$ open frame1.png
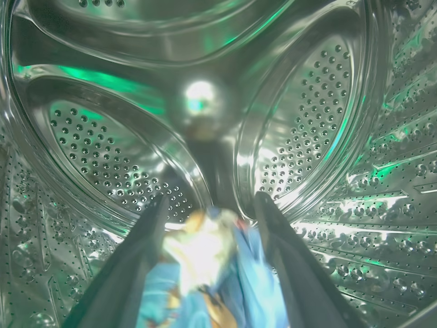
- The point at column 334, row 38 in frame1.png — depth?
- 30.6 cm.
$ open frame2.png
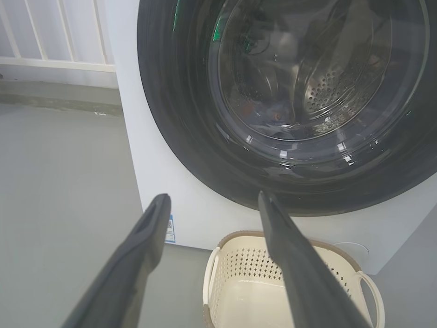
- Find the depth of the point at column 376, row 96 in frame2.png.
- 33.2 cm.
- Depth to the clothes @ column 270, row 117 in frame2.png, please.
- 38.1 cm.
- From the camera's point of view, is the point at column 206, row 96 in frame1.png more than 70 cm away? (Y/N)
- N.
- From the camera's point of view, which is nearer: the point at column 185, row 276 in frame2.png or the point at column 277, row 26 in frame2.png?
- The point at column 277, row 26 in frame2.png.
